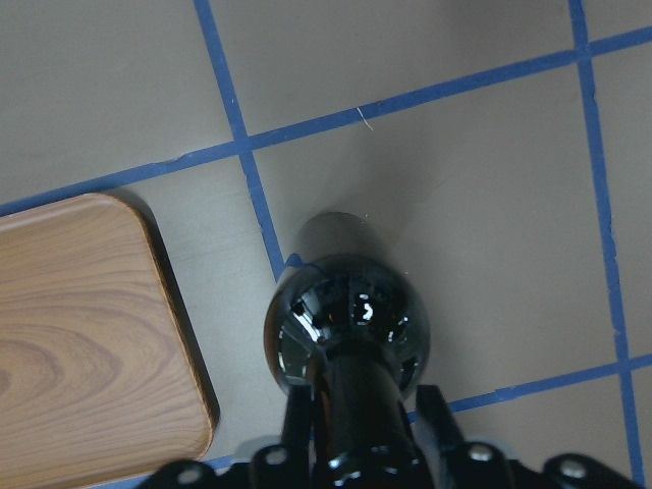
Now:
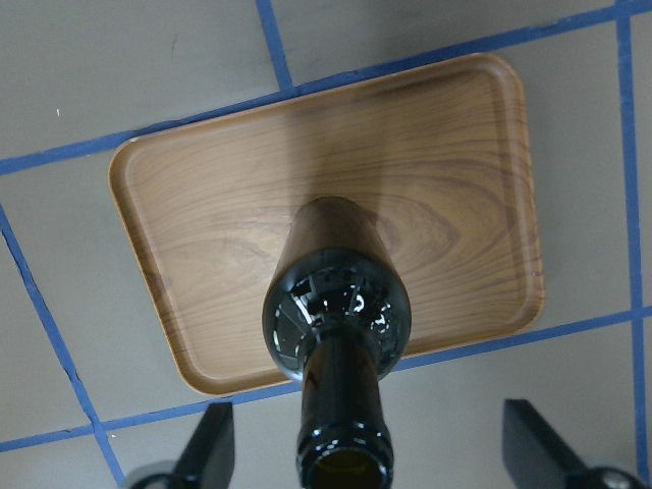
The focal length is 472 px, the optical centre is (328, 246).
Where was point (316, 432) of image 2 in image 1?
moved
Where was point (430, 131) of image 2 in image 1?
[71, 264]
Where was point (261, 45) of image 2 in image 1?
out of view
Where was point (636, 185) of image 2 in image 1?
hidden
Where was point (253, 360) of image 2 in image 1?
out of view
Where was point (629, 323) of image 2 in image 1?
hidden
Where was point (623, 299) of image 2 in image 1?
hidden
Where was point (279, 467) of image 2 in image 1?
out of view
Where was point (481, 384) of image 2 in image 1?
out of view
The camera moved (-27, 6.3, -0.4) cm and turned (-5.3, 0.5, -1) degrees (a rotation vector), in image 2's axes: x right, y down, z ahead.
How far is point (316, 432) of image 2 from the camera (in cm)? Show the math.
Match in image 1: it moved, so can't triangulate
Estimated depth: about 13.8 cm
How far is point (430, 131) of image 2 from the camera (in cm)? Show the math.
Match in image 1: (71, 264)
Lens distortion: small
With the camera's turn undone = (71, 264) rotated by (5.3, -0.5, 1) degrees = (65, 216)
Shift in x = 65 - 430 = -365 px
Pixels from centre = 65 - 328 = -263 px
Depth = (focal length * move right - pixels from centre * move ahead) / shift = (472 * (-27) - (-263) * (-0.4)) / (-365) = (-12744 - 105.2) / (-365) = -12849.2 / (-365) = 35.2 cm
